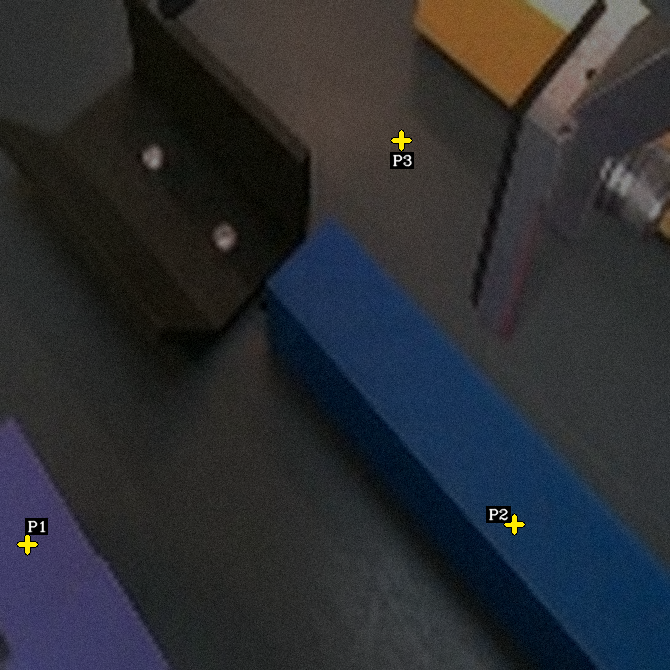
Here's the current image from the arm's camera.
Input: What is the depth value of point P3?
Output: 38.6cm
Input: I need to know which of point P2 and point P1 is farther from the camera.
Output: point P2
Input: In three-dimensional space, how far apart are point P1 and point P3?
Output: 23.5cm
